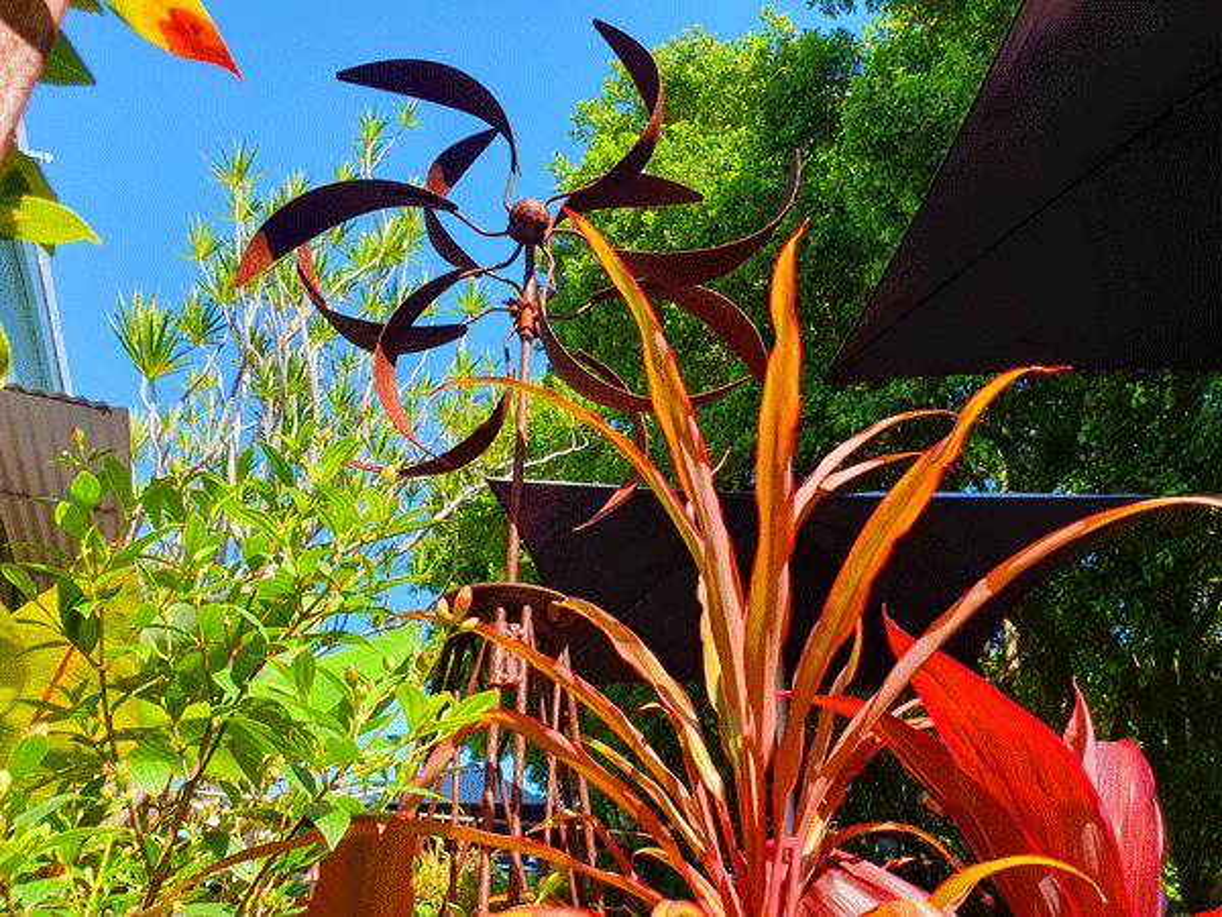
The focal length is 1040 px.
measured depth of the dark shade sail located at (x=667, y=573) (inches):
152
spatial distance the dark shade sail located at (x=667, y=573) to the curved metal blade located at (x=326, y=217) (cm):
227
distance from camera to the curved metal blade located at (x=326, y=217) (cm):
190
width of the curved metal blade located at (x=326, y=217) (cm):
7
